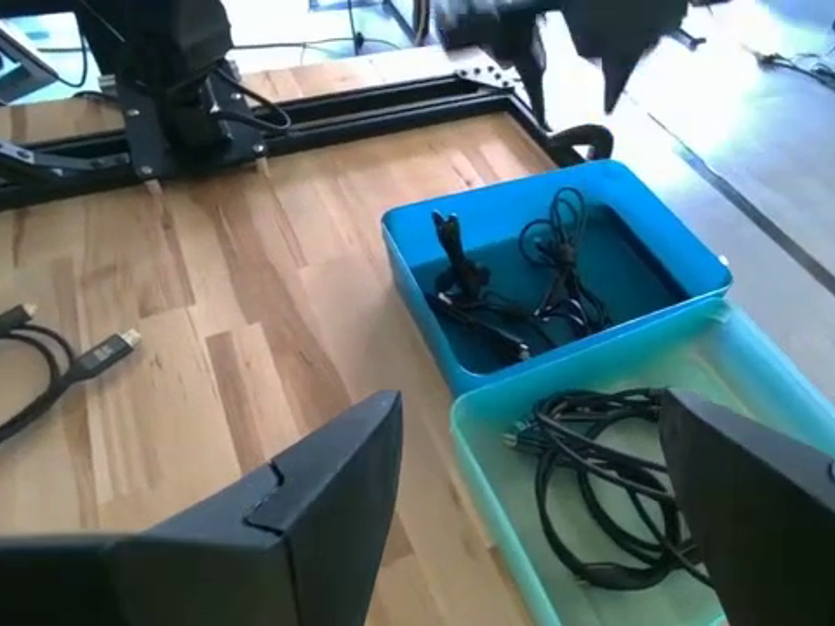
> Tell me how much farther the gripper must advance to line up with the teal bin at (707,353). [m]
Around 0.35 metres forward.
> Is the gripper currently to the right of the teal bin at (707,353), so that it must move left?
no
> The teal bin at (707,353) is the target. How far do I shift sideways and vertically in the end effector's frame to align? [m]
You'd move 0.18 metres right and 0.15 metres down.
